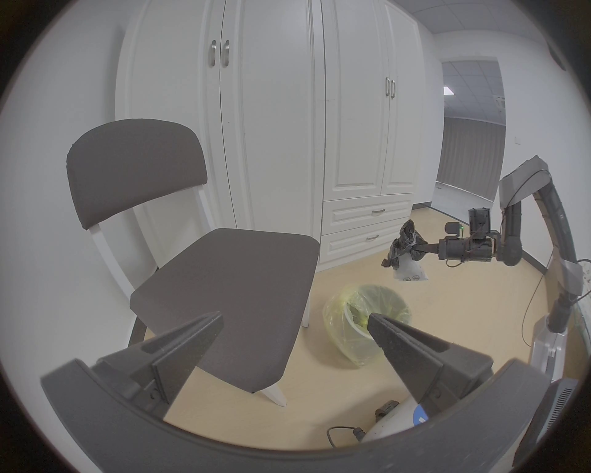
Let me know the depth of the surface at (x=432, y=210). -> 2030 mm.
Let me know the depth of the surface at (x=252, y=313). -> 236 mm.
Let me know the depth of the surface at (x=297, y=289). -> 284 mm.
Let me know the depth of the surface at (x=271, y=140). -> 533 mm.
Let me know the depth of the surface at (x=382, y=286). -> 529 mm.
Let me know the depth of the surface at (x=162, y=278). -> 296 mm.
